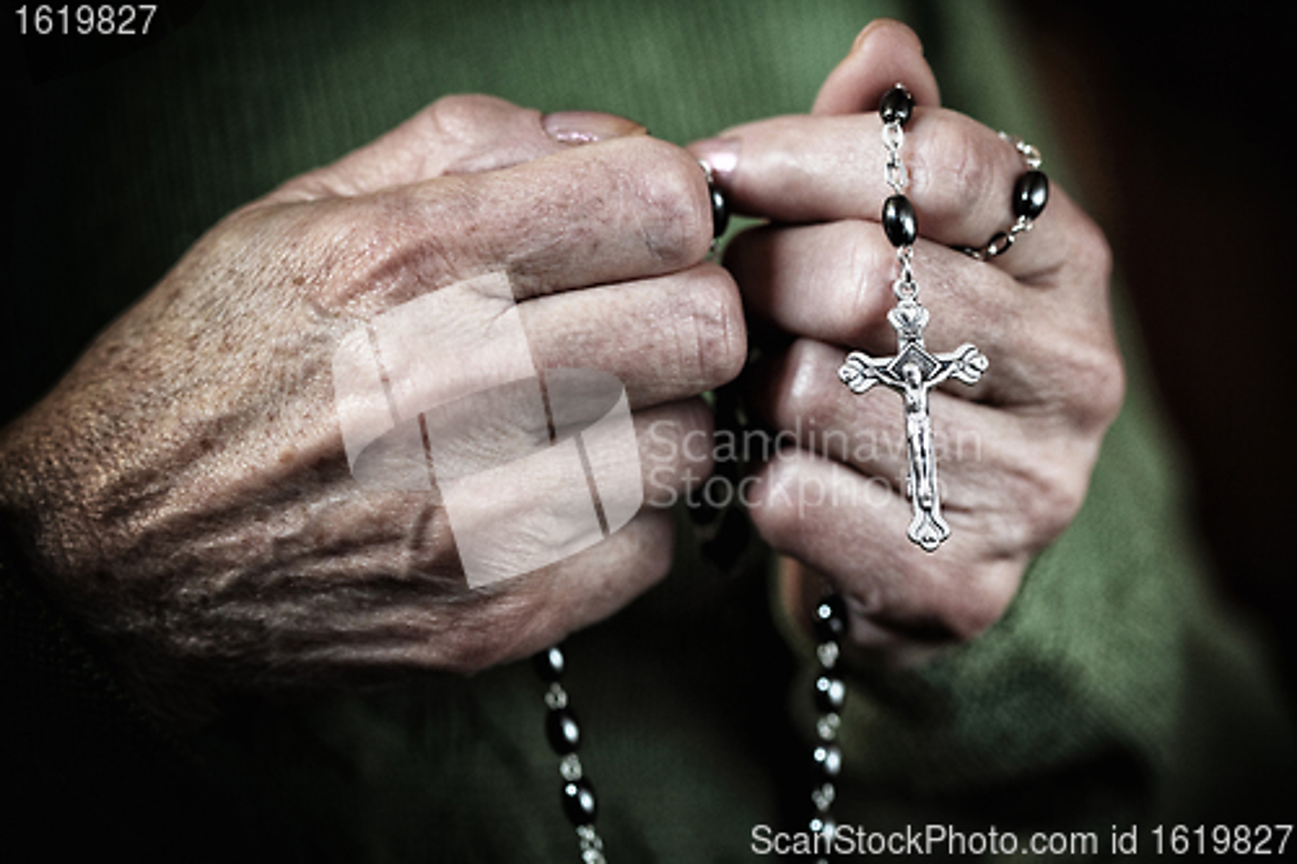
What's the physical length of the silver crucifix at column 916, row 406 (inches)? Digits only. 1.7
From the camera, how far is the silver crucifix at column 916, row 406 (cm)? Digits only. 18.7
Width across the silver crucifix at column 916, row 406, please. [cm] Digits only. 2.2
